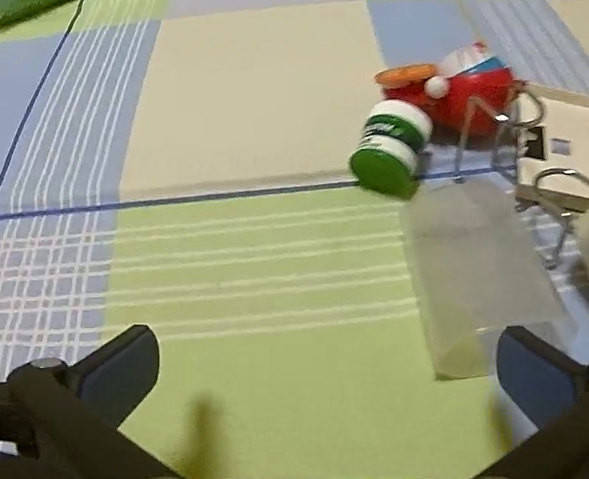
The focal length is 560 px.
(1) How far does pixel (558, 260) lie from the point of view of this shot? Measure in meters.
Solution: approx. 0.227 m
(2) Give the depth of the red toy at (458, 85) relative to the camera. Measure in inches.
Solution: approx. 9.7 in
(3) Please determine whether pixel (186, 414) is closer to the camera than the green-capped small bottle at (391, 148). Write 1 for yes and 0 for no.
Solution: 1
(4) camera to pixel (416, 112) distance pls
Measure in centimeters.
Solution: approx. 24.8 cm
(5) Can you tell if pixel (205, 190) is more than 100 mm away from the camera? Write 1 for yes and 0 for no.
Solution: 1
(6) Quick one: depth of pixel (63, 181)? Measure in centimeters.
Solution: approx. 27.0 cm
